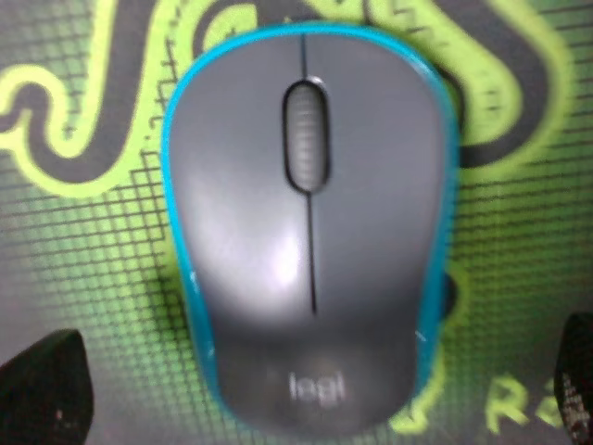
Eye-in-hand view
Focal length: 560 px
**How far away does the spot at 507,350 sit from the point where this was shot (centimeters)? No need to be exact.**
15

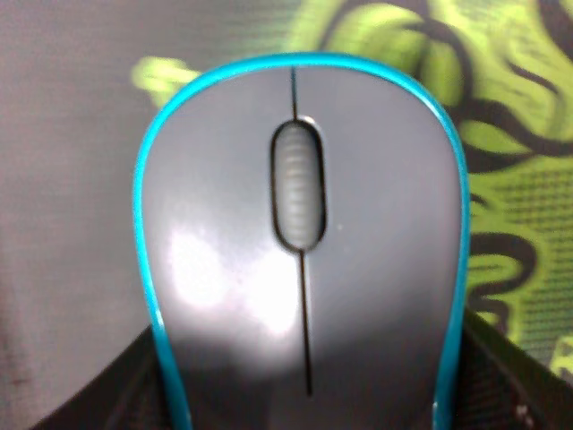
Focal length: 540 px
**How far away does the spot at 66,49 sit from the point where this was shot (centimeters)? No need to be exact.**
15

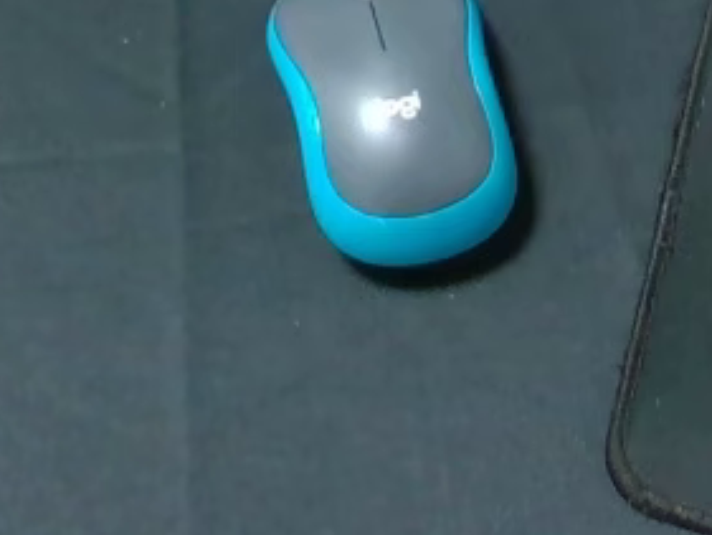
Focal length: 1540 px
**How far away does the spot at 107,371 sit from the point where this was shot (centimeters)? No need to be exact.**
41

